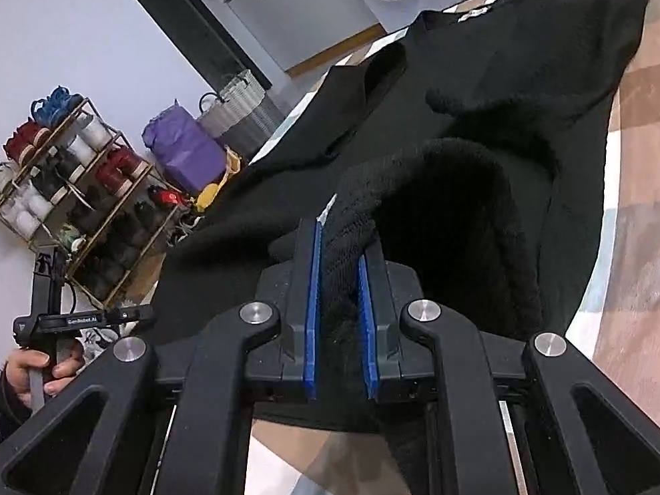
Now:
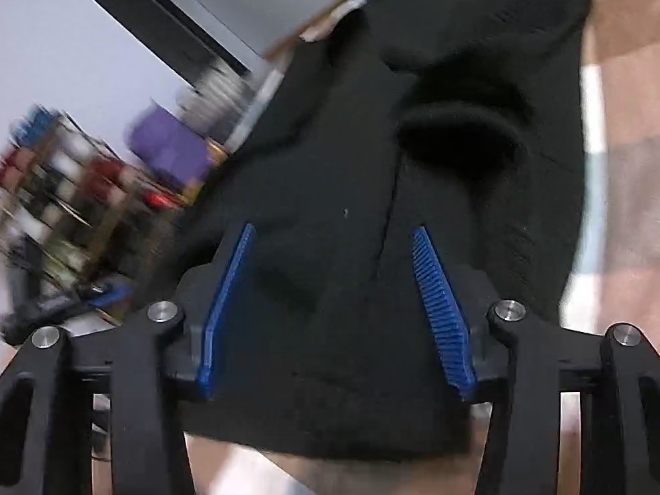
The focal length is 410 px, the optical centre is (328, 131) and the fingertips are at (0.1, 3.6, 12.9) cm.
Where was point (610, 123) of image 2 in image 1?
[625, 184]
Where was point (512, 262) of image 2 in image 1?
[520, 294]
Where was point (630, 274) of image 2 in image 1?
[629, 314]
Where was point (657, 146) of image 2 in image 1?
out of view
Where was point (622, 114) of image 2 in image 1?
[637, 178]
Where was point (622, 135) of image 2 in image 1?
[634, 196]
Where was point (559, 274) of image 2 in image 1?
[567, 309]
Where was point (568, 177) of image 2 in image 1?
[582, 227]
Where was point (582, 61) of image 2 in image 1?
[608, 126]
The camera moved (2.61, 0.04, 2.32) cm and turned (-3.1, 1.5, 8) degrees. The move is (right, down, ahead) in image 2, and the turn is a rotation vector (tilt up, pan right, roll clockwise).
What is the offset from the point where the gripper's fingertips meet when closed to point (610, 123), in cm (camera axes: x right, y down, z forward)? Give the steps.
In image 1: (625, 184)
Lens distortion: too large to triangulate
Depth by eye ~ 17.2 cm
Right of the camera ~ 14.3 cm
Down from the camera ~ -0.4 cm
Offset = (right, down, depth) - fingertips = (14.3, -0.4, 17.2) - (0.1, 3.6, 12.9) = (14.2, -4.0, 4.3) cm
If I closed now, would that point be between the fingertips? no
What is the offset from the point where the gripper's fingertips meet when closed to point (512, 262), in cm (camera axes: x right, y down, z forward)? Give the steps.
In image 1: (520, 294)
Lens distortion: too large to triangulate
Depth by eye ~ 16.0 cm
Right of the camera ~ 8.1 cm
Down from the camera ~ 5.8 cm
Offset = (right, down, depth) - fingertips = (8.1, 5.8, 16.0) - (0.1, 3.6, 12.9) = (8.0, 2.2, 3.1) cm
If I closed now, would that point be between the fingertips? no
